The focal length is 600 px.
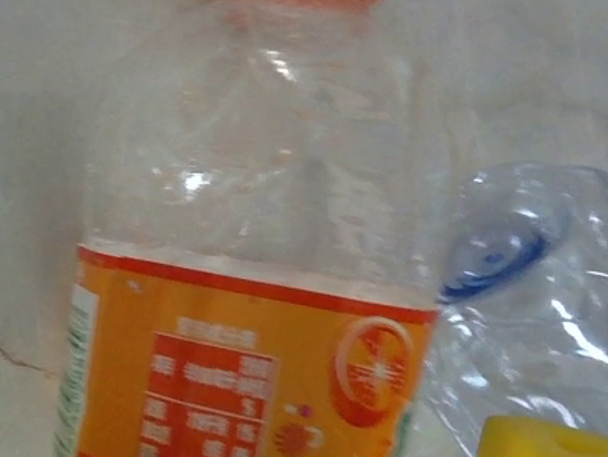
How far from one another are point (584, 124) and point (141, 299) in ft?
0.460

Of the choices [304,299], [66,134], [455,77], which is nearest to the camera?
[304,299]

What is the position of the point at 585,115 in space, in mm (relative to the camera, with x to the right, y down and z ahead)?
(76, -31, 173)

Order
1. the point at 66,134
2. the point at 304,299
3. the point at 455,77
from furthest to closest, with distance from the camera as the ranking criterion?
1. the point at 455,77
2. the point at 66,134
3. the point at 304,299

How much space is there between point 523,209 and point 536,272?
13 mm

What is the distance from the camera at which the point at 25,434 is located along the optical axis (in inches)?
4.47

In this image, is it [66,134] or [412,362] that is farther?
[66,134]

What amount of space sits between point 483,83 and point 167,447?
11.9 centimetres

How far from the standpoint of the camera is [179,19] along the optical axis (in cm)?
11.8

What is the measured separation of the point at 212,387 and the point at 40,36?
0.073m

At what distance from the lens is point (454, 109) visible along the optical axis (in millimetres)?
152

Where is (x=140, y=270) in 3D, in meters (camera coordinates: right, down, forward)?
(-0.022, 0.006, 0.081)

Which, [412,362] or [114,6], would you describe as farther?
[114,6]

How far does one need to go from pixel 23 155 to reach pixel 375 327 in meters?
0.072

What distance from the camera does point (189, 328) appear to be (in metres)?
0.077

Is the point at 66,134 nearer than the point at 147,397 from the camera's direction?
No

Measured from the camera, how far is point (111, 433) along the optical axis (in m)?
0.079

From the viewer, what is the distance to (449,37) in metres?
0.149

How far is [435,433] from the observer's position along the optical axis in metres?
0.164

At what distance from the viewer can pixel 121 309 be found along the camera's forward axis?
0.266ft

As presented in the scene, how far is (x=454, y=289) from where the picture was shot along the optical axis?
12.2 centimetres

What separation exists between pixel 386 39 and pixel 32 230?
0.291 ft

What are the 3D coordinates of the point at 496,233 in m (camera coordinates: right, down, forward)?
(0.037, 0.001, 0.122)
